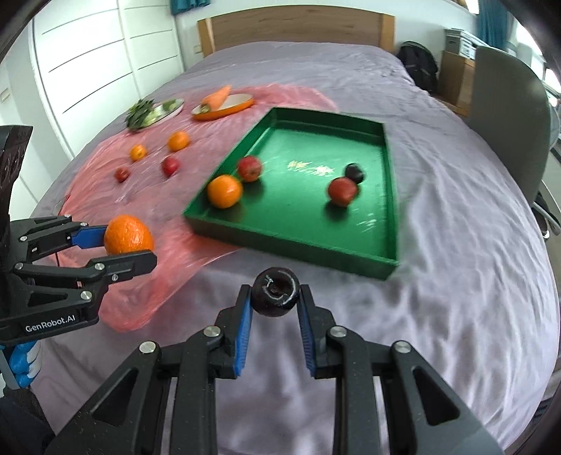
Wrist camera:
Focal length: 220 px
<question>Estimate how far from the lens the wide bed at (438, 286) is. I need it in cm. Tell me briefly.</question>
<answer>That's 16.5 centimetres.</answer>
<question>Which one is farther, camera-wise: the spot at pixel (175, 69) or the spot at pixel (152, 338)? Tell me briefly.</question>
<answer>The spot at pixel (175, 69) lies farther out.</answer>
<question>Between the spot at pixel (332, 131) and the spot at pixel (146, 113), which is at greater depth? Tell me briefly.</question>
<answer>The spot at pixel (146, 113) is further away.</answer>
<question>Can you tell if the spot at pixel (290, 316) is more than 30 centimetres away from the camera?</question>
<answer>No.</answer>
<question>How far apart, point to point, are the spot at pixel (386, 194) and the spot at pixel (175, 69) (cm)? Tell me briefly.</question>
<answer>It comes to 208.9 centimetres.</answer>
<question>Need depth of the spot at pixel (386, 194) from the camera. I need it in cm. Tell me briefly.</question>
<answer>It's 24.8 centimetres away.</answer>
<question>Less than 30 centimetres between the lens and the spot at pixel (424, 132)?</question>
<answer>No.</answer>
